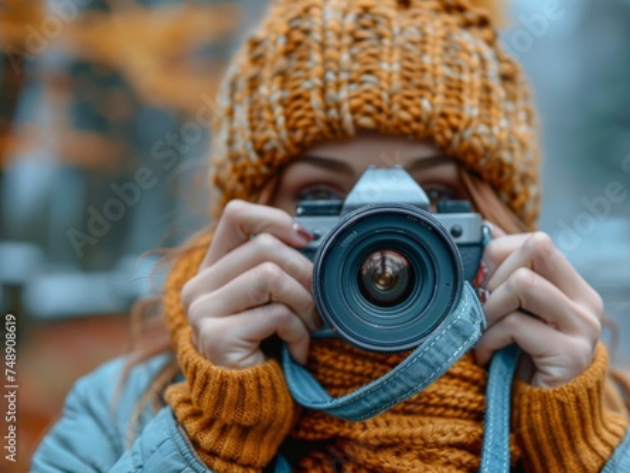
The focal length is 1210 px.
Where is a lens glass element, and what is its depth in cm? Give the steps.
Location: (385, 278)
Endpoints: (382, 306), (388, 249)
Apparent size = √((388 − 382)² + (306 − 249)²) = 57 px
Physical size ≈ 2.6 cm
Distance from the camera = focal length × physical size ÷ apparent size = 1210 × 2.6 ÷ 57 = 55.2 cm
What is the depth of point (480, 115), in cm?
64.0
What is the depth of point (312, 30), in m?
0.646
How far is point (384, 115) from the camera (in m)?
0.619
